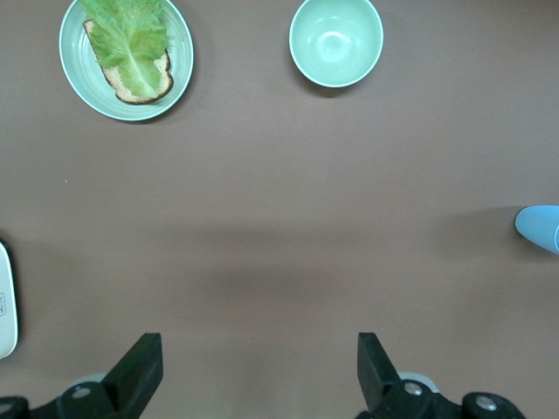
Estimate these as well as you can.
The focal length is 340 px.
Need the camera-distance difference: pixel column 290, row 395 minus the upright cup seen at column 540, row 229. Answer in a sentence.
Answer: The distance from the camera to pixel column 290, row 395 minus the distance to the upright cup seen at column 540, row 229 comes out to 11.3 centimetres.
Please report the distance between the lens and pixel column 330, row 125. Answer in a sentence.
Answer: The depth at pixel column 330, row 125 is 55.4 centimetres.
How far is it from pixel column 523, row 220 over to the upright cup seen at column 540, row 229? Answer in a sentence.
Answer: As the crow flies, pixel column 523, row 220 to the upright cup seen at column 540, row 229 is 4.3 centimetres.
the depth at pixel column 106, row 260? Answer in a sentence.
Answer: The distance from the camera to pixel column 106, row 260 is 58.7 centimetres.
